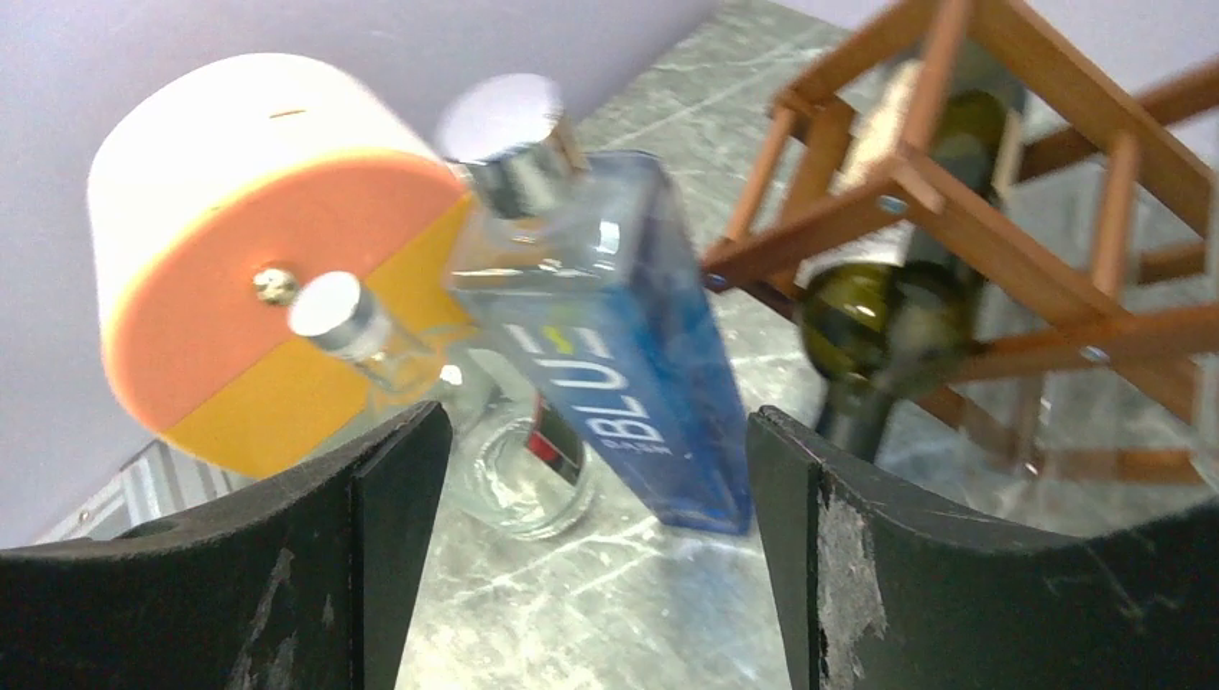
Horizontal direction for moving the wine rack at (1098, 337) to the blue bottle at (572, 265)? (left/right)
left
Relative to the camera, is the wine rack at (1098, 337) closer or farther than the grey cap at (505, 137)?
farther
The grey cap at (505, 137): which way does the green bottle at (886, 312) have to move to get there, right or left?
left
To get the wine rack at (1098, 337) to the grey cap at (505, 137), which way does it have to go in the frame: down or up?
up
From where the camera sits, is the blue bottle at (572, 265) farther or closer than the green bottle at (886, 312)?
closer
